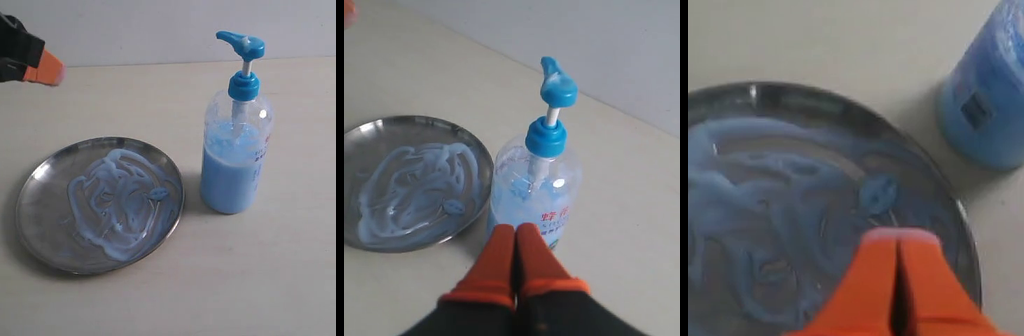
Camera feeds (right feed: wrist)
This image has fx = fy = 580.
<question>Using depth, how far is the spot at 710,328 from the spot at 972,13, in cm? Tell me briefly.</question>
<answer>Going straight from the spot at 710,328 to the spot at 972,13 covers 29.5 centimeters.</answer>
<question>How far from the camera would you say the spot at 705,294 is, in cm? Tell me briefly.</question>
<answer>From where the picture was taken, the spot at 705,294 is about 35.4 centimeters away.</answer>
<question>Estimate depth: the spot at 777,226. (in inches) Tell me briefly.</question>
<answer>The estimated depth of the spot at 777,226 from the camera is 14.7 inches.</answer>
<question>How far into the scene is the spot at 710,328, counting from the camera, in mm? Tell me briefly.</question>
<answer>From where the picture was taken, the spot at 710,328 is about 348 millimeters away.</answer>
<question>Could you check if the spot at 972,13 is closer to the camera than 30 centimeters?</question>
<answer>no</answer>
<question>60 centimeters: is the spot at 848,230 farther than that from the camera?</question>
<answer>no</answer>
